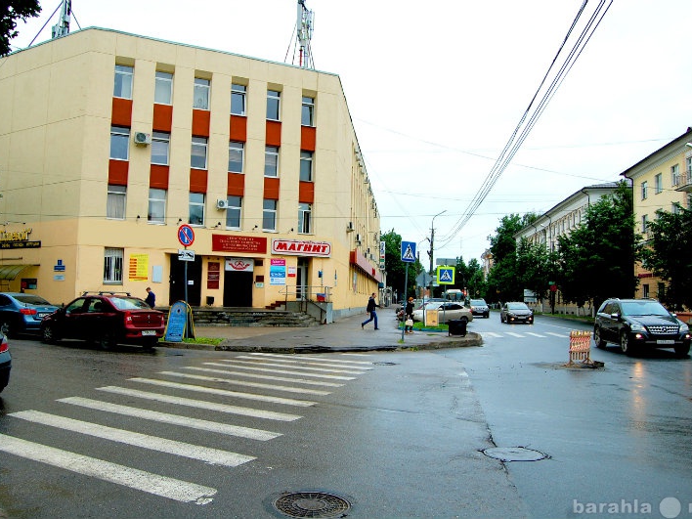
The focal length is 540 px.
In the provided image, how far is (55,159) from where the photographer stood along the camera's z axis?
28.3m

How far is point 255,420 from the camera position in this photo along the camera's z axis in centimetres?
714

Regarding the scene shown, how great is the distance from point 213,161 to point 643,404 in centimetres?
2518

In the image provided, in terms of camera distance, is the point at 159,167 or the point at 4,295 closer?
the point at 4,295

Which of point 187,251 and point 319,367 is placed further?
point 187,251

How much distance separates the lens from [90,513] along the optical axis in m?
4.15

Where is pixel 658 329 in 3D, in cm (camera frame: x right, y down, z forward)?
(919, 207, 1629)

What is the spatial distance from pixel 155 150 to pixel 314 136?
903cm

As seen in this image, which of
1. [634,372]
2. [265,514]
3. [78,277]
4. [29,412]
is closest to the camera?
[265,514]

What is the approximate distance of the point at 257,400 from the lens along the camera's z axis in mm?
8535

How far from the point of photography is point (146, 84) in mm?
28689

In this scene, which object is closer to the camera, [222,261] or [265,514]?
[265,514]

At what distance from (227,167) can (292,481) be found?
26.7 meters

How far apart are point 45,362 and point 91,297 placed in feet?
16.0

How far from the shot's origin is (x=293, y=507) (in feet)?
14.2

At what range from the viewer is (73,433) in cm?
637

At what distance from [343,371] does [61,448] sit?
7133 mm

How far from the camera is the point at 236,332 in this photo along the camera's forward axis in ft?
73.0

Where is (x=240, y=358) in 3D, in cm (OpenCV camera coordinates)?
(-289, 271, 1486)

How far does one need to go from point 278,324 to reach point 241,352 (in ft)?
32.6

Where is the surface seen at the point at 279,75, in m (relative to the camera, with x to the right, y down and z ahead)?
(-3.88, -10.62, 31.36)

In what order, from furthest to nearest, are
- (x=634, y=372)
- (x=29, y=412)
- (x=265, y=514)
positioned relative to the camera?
(x=634, y=372), (x=29, y=412), (x=265, y=514)

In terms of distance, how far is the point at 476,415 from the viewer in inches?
309
